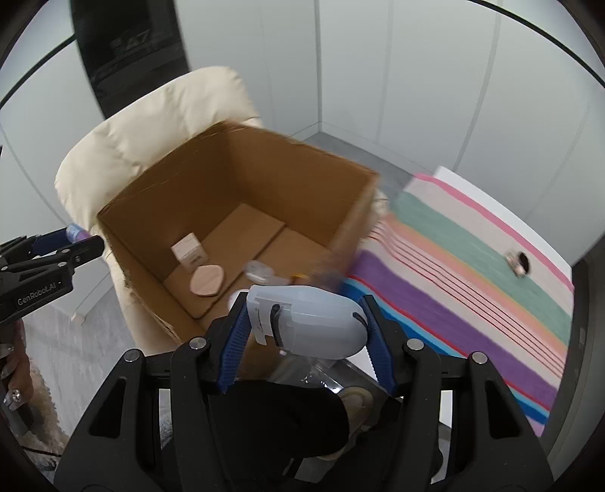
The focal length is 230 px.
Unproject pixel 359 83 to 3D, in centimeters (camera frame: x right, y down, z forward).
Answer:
(29.5, -82.6, 101.6)

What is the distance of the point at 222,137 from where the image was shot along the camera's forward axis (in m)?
0.386

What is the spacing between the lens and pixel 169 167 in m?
0.325

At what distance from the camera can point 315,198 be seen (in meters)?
0.372

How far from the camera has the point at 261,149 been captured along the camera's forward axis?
14.38 inches

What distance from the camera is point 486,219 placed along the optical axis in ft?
1.417

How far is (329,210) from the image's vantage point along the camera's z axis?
0.372 m

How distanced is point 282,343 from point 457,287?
1.258 feet

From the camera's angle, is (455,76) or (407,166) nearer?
(455,76)

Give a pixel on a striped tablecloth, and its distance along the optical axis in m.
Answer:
[473,265], 0.369 m

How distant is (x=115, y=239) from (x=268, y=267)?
0.886 ft

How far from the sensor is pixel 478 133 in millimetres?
742

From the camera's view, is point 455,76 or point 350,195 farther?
point 455,76

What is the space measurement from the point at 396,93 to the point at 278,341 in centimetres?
121.2

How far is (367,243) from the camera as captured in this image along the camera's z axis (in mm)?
400

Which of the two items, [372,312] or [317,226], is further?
[317,226]

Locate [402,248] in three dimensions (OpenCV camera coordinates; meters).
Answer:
(0.181, 0.017, 0.402)

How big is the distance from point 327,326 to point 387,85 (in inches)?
47.81
